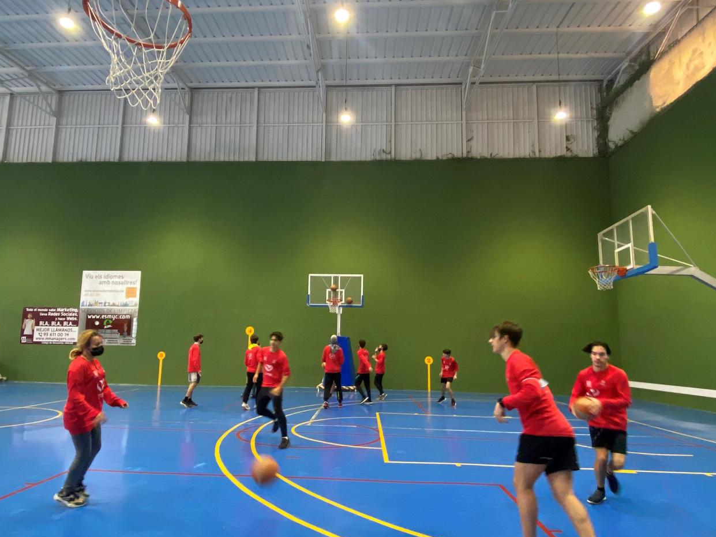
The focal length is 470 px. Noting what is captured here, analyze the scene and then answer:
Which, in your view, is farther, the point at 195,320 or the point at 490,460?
the point at 195,320

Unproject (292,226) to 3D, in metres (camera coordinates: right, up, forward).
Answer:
(-2.79, 1.73, 19.30)

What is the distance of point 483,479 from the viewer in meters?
6.24

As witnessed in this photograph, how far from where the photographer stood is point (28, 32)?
16290mm

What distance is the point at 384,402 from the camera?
48.4 feet

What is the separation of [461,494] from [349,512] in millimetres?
1566

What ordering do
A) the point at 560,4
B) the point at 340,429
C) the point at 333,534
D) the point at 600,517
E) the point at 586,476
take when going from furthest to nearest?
1. the point at 560,4
2. the point at 340,429
3. the point at 586,476
4. the point at 600,517
5. the point at 333,534

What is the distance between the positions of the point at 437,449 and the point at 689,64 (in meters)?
14.6

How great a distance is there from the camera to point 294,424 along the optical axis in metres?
10.1

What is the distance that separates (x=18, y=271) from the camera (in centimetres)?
1902

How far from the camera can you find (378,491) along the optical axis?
5.50 metres

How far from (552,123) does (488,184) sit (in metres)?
3.59

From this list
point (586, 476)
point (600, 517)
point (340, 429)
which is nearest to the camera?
point (600, 517)

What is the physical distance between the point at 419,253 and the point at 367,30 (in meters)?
8.36

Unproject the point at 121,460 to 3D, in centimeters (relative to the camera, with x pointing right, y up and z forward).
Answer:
(-345, -279, 651)

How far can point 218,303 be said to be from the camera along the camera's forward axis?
18754 mm

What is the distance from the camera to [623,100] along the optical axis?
60.0 feet

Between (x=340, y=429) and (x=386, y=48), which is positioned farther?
(x=386, y=48)

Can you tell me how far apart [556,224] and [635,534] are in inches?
626

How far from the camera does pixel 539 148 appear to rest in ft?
63.9

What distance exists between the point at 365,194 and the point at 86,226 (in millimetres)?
11909

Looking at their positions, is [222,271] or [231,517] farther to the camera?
[222,271]

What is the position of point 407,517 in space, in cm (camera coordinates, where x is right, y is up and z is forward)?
(49, -253, 466)
